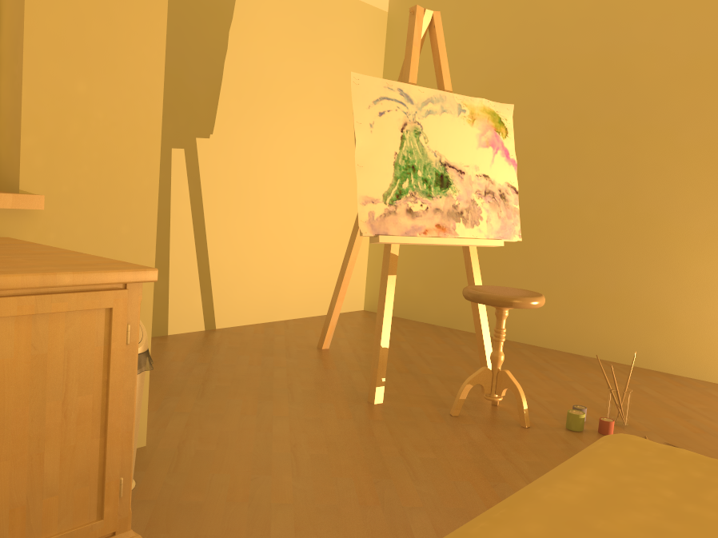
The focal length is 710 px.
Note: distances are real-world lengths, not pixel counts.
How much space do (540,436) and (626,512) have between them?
1.73m

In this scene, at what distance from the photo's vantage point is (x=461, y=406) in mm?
3041

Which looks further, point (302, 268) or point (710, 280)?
point (302, 268)

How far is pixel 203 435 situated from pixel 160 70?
4.19 ft

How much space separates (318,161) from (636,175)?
6.87 feet

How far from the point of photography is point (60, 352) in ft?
4.58

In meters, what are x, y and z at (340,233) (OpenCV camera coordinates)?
(-0.14, -0.26, 5.28)

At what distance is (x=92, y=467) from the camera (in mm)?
1487

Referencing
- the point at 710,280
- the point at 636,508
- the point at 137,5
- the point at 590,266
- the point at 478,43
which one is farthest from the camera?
the point at 478,43

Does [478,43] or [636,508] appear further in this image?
[478,43]

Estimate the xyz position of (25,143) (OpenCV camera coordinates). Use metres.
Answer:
(-0.93, -0.35, 1.97)

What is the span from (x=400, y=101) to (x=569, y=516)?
242 centimetres

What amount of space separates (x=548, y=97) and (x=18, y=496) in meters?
4.07

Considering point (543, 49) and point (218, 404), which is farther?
point (543, 49)

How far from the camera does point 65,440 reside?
1430mm

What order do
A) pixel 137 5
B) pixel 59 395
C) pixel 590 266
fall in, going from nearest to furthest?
1. pixel 59 395
2. pixel 137 5
3. pixel 590 266

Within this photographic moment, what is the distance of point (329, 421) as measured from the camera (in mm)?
2836

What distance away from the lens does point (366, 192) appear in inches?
122

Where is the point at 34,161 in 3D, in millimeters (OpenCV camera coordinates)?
(-915, -305, 2001)

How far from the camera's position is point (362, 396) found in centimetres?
322

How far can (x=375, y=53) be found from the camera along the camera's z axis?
534 cm

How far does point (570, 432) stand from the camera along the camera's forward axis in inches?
116

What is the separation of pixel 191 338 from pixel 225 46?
174 cm
